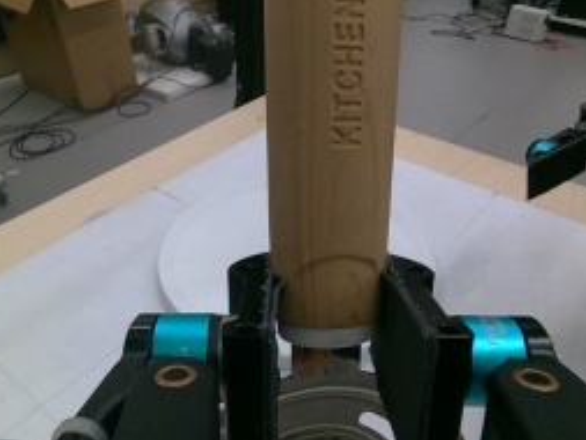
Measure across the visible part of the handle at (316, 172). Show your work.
True size ≈ 2.2 cm
Edges: (269, 172), (392, 172)
Apparent size = 392 - 269 = 123 px
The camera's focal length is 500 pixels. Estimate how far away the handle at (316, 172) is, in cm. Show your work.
Distance = focal length × true size / apparent size = 500 × 2.2 / 123 = 8.9 cm
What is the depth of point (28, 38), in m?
2.009
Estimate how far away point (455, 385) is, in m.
0.073
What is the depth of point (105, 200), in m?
0.484
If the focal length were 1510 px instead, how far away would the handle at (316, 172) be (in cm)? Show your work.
Distance = focal length × true size / apparent size = 1510 × 2.2 / 123 = 27.0 cm
